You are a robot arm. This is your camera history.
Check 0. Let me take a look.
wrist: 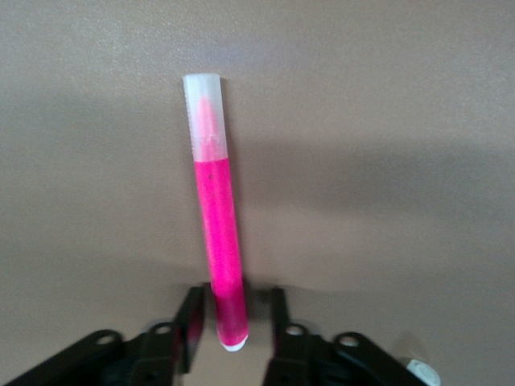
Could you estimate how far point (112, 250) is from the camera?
6.1 in
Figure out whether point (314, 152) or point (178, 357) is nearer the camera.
point (178, 357)
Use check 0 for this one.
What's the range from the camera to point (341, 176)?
5.5 in
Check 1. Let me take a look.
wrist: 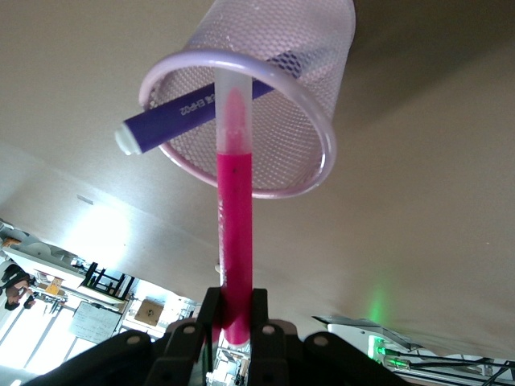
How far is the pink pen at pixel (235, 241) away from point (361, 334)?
33.1 in
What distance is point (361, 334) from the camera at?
33.0 in
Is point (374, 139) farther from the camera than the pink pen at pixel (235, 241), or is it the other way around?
point (374, 139)
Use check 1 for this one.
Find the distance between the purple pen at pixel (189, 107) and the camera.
4.9 in
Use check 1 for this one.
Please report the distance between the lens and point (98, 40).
9.1 in
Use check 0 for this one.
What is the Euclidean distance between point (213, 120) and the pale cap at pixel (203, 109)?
0.2 in
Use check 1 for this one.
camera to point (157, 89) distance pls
5.1 in
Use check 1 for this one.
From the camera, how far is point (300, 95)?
4.1 in
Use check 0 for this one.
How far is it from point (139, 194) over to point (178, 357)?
2.9 in
